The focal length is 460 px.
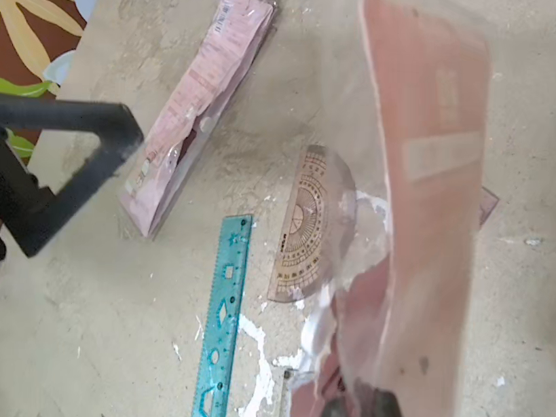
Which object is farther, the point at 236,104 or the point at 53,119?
the point at 236,104

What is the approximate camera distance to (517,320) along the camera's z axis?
197mm

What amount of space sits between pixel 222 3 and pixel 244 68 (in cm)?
8.0

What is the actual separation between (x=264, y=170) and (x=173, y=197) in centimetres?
10.5

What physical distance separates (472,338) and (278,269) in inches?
5.21

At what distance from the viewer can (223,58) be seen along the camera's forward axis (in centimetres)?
39.5

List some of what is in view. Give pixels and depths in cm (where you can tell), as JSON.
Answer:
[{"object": "ruler set pouch", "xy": [428, 153]}, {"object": "teal ruler", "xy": [220, 350], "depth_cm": 32.3}]

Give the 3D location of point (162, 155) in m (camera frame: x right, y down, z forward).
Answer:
(-0.095, -0.044, 0.410)

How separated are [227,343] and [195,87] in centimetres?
21.1

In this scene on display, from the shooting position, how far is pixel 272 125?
1.136ft

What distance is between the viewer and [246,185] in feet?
1.148

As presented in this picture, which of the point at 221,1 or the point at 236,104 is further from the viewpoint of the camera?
the point at 221,1

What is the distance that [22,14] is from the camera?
0.669 meters

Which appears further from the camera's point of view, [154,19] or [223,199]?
[154,19]

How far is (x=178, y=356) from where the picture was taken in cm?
35.3

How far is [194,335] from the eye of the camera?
1.135 feet

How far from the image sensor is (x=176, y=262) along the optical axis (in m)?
0.383

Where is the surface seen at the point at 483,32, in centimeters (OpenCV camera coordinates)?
(11.9, -9.4, 24.0)
